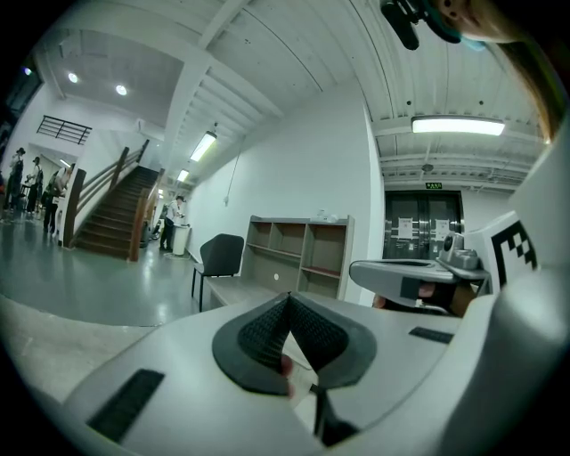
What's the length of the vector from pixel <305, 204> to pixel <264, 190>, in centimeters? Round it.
approx 56 centimeters
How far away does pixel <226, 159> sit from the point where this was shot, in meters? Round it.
Depth: 2.44 meters.
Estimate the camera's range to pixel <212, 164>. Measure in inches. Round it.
Around 121 inches.
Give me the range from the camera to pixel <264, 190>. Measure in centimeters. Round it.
The camera is 138 centimeters from pixel <264, 190>.
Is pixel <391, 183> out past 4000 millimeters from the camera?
Nope
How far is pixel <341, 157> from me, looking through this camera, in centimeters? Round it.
87 centimeters.
